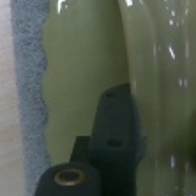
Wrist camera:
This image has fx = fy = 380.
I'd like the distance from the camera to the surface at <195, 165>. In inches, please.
I'd estimate 4.0 inches.
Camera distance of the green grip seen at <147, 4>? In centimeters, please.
That's 9.6 centimeters.
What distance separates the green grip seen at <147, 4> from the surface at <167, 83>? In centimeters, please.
Best guess: 2.1 centimeters.
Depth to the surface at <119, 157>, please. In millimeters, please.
Its depth is about 75 millimeters.
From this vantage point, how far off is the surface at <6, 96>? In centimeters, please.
About 15.6 centimeters.
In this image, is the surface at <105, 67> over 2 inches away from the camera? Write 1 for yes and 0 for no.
1
